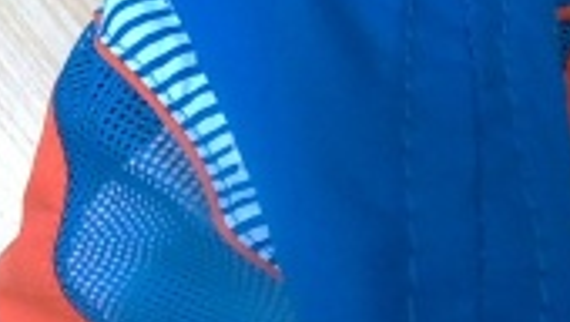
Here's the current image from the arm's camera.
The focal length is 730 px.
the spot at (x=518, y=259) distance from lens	0.071 m
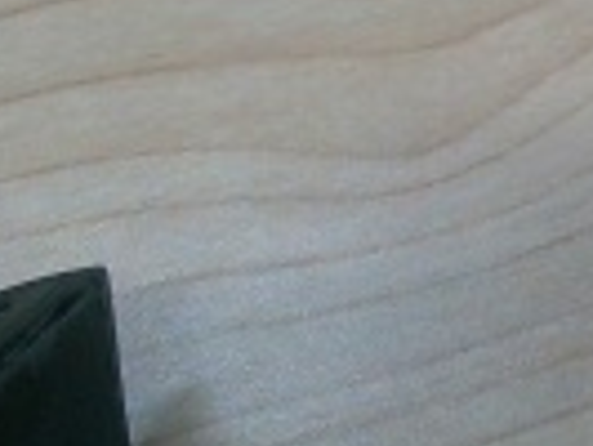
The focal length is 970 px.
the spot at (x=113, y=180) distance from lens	0.122 m
